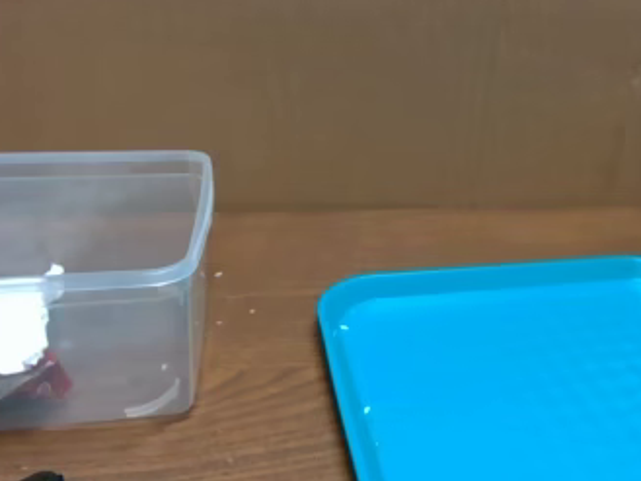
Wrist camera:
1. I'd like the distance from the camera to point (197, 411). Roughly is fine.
About 36 cm.
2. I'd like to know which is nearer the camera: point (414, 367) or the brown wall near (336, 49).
Point (414, 367).
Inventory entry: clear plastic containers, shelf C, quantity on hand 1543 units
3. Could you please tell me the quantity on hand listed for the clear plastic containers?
1543 units
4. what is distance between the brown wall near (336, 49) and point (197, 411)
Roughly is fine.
About 34 cm.
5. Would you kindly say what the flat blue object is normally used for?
Carrying or holding items
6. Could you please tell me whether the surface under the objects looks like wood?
Yes, it does.
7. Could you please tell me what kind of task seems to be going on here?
Possibly moving or sorting items
